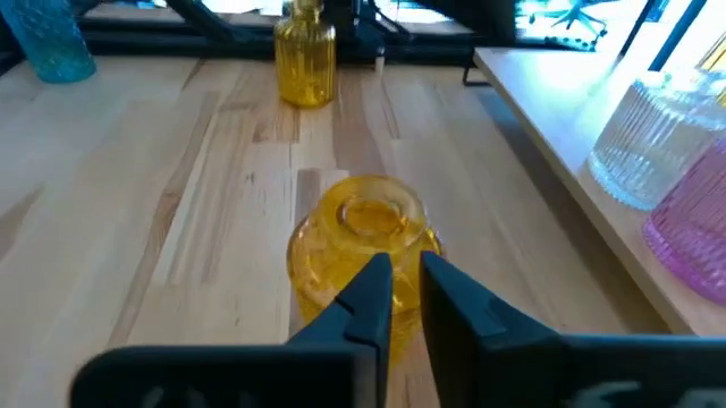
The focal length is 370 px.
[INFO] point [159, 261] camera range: 24.1 centimeters
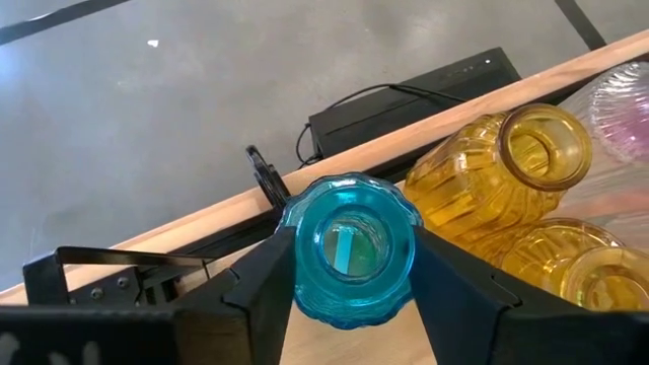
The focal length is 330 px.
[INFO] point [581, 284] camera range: 12.2 centimeters
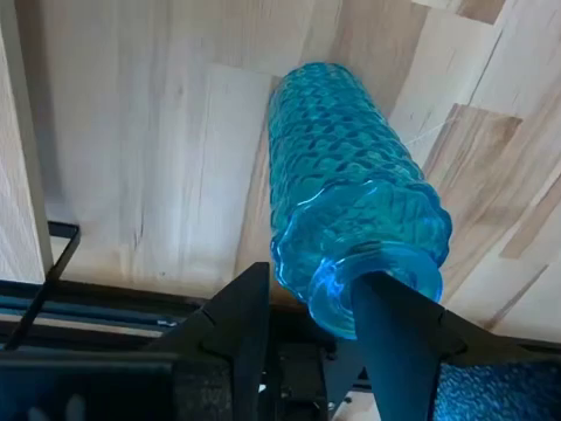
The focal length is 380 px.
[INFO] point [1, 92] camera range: 15.1 centimeters
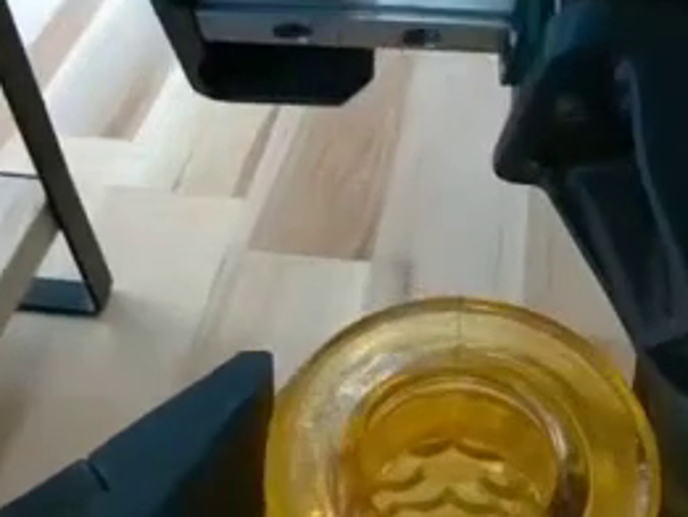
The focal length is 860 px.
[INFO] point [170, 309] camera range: 24.5 centimeters
